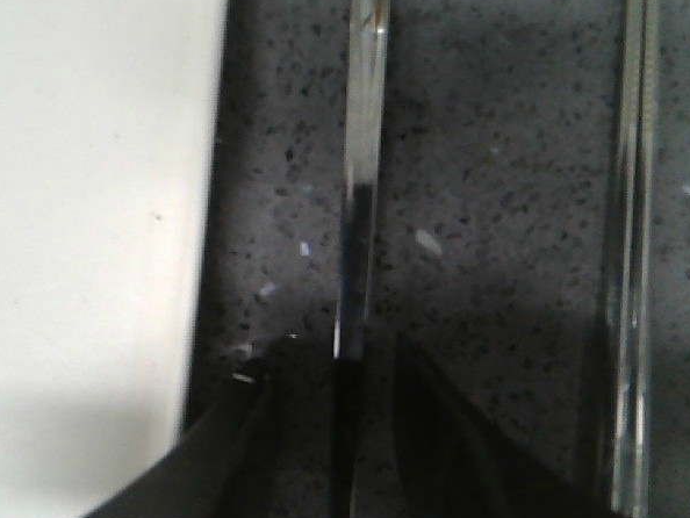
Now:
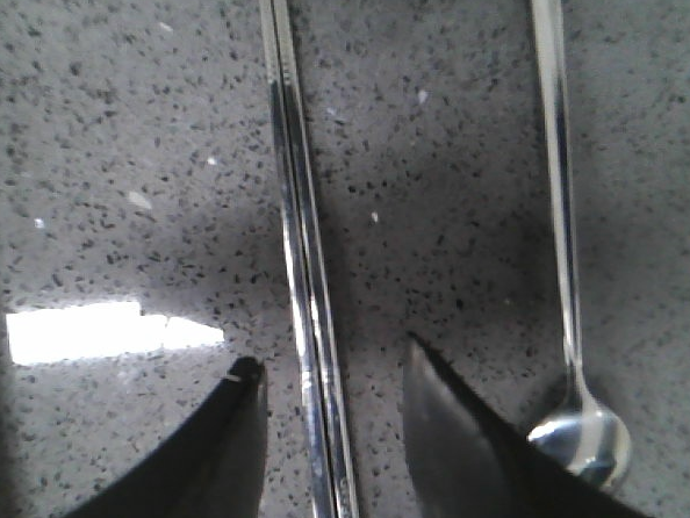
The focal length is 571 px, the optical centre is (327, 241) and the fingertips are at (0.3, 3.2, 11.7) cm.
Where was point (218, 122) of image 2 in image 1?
[544, 164]
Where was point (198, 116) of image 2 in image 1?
[521, 152]
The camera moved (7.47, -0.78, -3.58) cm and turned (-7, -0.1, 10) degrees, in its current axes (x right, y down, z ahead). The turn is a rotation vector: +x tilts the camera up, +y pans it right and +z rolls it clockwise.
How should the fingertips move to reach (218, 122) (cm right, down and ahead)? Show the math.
In image 1: (544, 164)
Lens distortion: small
With the camera's turn undone = (544, 164) rotated by (7, 0.1, -10) degrees = (528, 54)
Parallax in x = 528 - 218 = 310 px
Pixels from centre = 528 - 327 = 201 px
Depth = (focal length * move right - pixels from centre * move ahead) / parallax = (571 * 7.47 - 201 * (-3.58)) / 310 = (4265.37 - (-719.58)) / 310 = 4984.95 / 310 = 16.1 cm
Right of the camera = (x - centre x) * depth / focal length = (218 - 327) * 16.1 / 571 = -3.1 cm
Down from the camera = (y - centre y) * depth / focal length = (122 - 241) * 16.1 / 571 = -3.4 cm
From the fingertips = (right, down, depth) - fingertips = (-3.1, -3.4, 16.1) - (0.3, 3.2, 11.7) = (-3.4, -6.6, 4.4) cm
Between the fingers? no
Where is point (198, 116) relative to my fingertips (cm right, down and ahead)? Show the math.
In image 1: (521, 152)
Lens distortion: small
With the camera's turn undone = (521, 152) rotated by (7, 0.1, -10) degrees = (503, 45)
Parallax in x = 503 - 198 = 305 px
Pixels from centre = 503 - 327 = 176 px
Depth = (focal length * move right - pixels from centre * move ahead) / parallax = (571 * 7.47 - 176 * (-3.58)) / 305 = (4265.37 - (-630.08)) / 305 = 4895.45 / 305 = 16.1 cm
Right of the camera = (x - centre x) * depth / focal length = (198 - 327) * 16.1 / 571 = -3.6 cm
Down from the camera = (y - centre y) * depth / focal length = (116 - 241) * 16.1 / 571 = -3.5 cm
From the fingertips = (right, down, depth) - fingertips = (-3.6, -3.5, 16.1) - (0.3, 3.2, 11.7) = (-3.9, -6.7, 4.4) cm
Between the fingers? no
